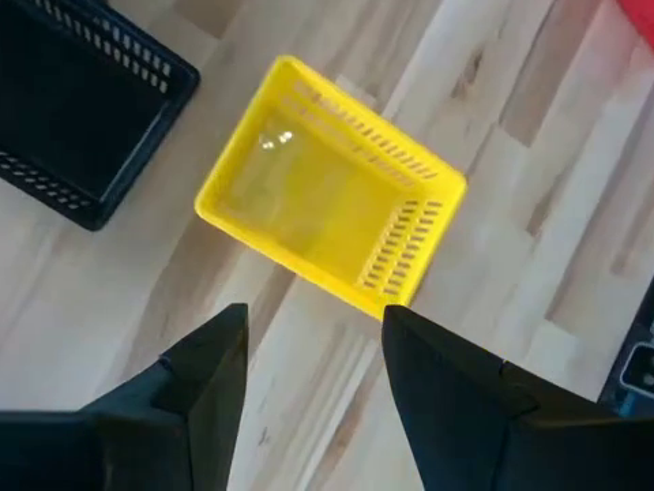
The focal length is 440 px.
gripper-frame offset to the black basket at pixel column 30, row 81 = 18 centimetres left, 6 centimetres up and 21 centimetres forward
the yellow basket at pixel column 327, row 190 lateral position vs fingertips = 2 centimetres right
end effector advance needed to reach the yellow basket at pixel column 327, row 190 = 24 centimetres
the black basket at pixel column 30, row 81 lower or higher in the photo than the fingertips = higher
